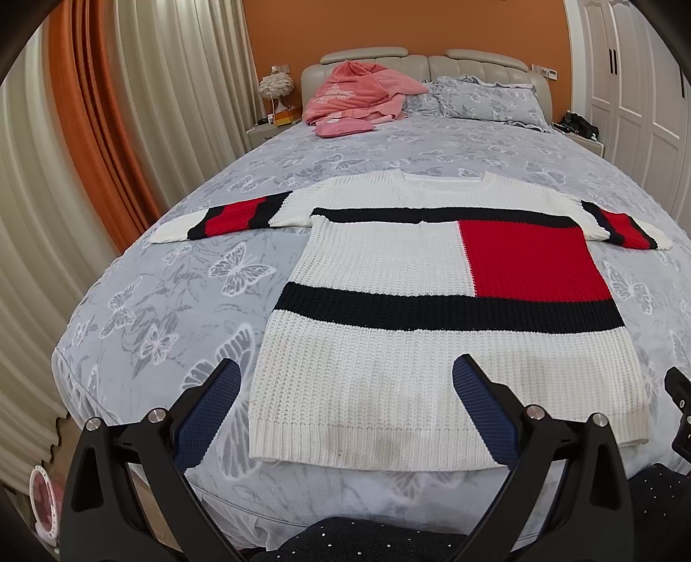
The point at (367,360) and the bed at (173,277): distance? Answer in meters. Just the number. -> 0.357
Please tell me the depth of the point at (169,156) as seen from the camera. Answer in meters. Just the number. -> 1.157
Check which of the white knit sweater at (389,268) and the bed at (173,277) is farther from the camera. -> bed
